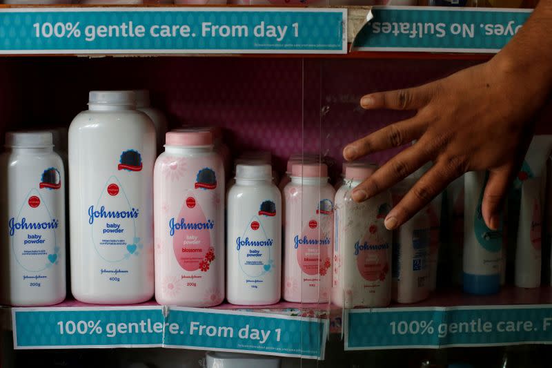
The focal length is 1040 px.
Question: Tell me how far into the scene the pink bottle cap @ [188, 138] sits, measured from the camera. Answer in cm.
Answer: Roughly 100.4 cm.

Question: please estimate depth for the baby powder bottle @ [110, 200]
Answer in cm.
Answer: Roughly 101.0 cm.

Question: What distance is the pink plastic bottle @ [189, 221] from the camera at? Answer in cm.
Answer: Roughly 101.0 cm.

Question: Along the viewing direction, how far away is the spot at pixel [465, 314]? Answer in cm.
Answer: Roughly 101.3 cm.

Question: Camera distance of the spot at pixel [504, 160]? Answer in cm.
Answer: Roughly 93.4 cm.

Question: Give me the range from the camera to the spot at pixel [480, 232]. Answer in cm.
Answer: Roughly 106.2 cm.

